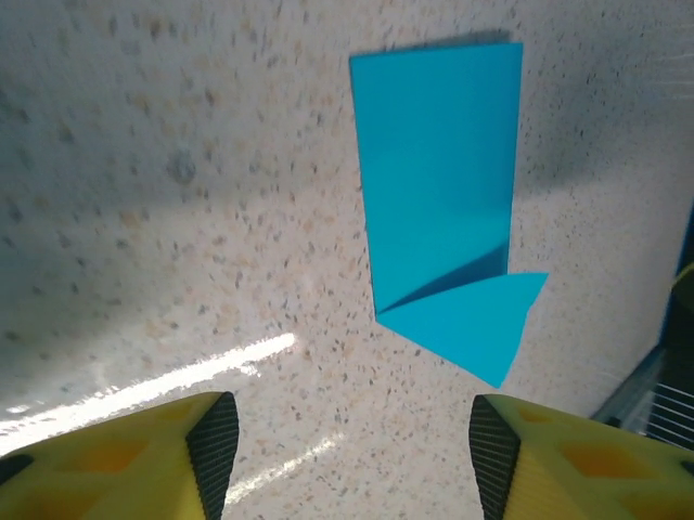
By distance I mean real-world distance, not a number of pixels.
Input: Measure how far pixel [362, 367] and pixel [275, 464] are from each other. Reply in plain English.
Output: Straight line: 5.0 centimetres.
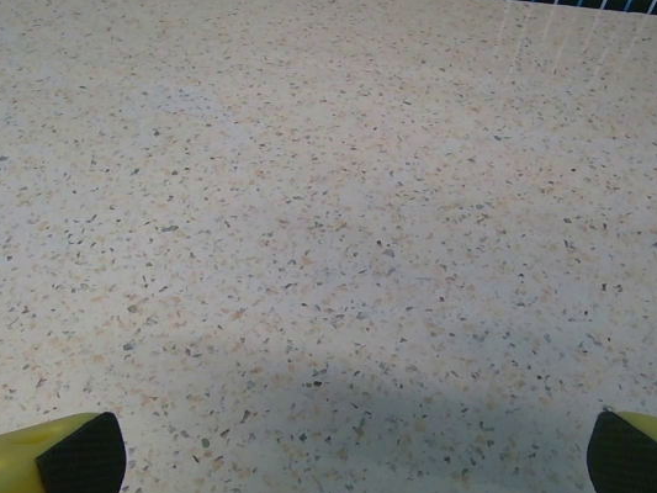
Input: Measure how far pixel [653, 3] and pixel [607, 5] are from each other. Reply in plain English.
Output: Straight line: 3.4 centimetres.
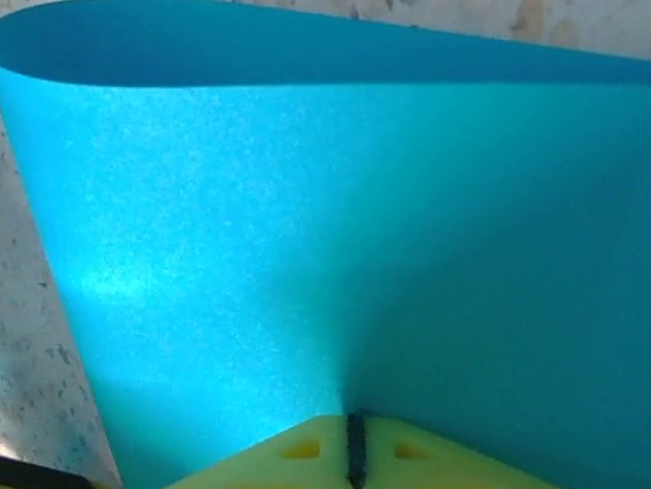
Input: Measure how far pixel [194, 350] and pixel [566, 233] are from each other. Reply in plain English.
Output: Straight line: 6.8 centimetres.
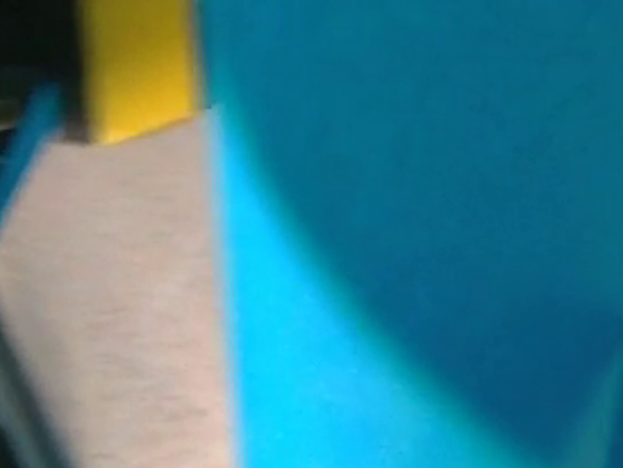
Input: Measure how far pixel [64, 264] and pixel [108, 64] are from each other. Reply in plain English.
Output: Straight line: 38.1 centimetres.
